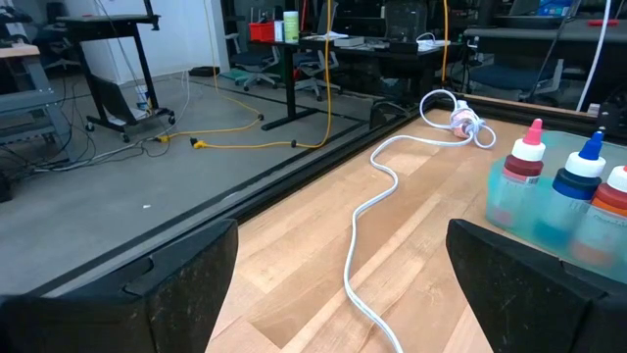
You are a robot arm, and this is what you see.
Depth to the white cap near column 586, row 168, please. 29 centimetres.
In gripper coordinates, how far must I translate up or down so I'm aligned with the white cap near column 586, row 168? Down 3 centimetres.
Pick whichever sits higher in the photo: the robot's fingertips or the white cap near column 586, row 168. The white cap near column 586, row 168.
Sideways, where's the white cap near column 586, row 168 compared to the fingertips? Right 24 centimetres.
